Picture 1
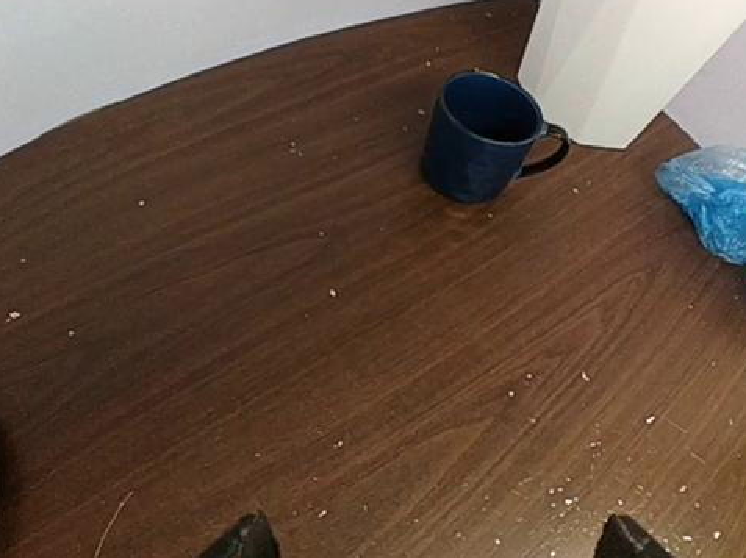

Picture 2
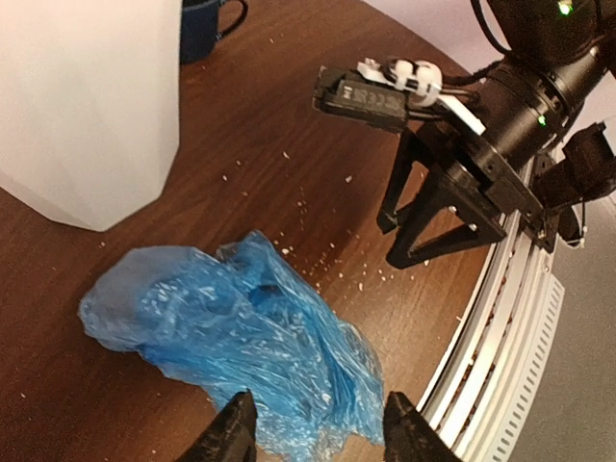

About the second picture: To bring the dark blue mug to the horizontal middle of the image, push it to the right.
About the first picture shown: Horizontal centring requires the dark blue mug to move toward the left.
